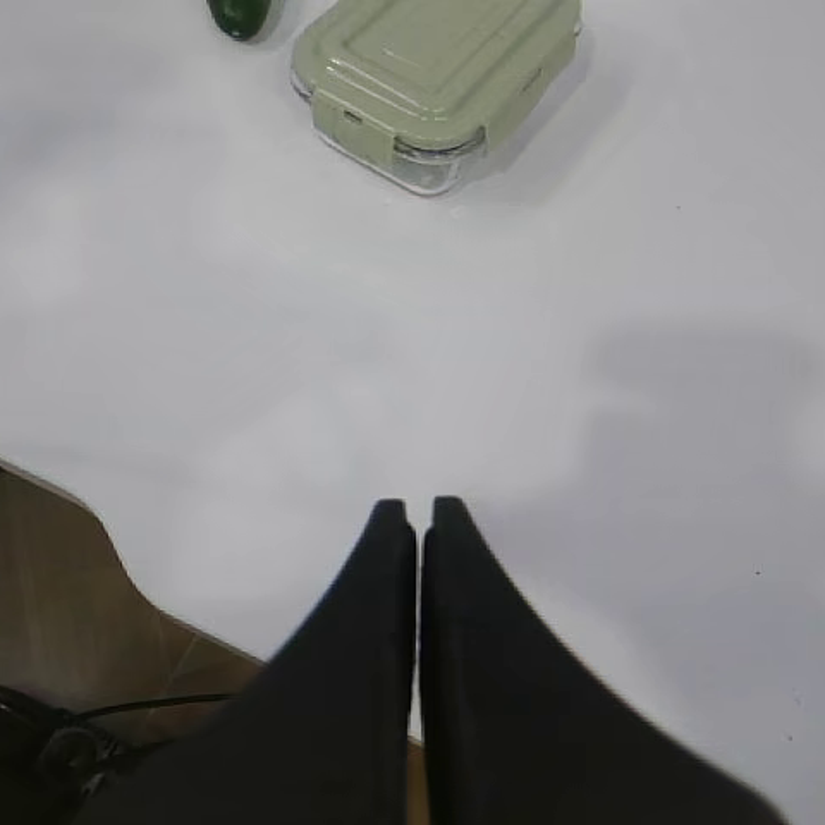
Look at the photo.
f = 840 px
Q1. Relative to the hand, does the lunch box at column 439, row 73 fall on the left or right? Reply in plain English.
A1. The side of the gripper that the lunch box at column 439, row 73 is on is the right.

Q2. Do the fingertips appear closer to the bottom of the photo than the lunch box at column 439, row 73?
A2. Yes.

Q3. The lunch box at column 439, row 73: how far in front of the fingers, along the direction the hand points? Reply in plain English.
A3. Looking down the gripper's axis, the fingertips are behind the lunch box at column 439, row 73 by 30.5 centimetres.

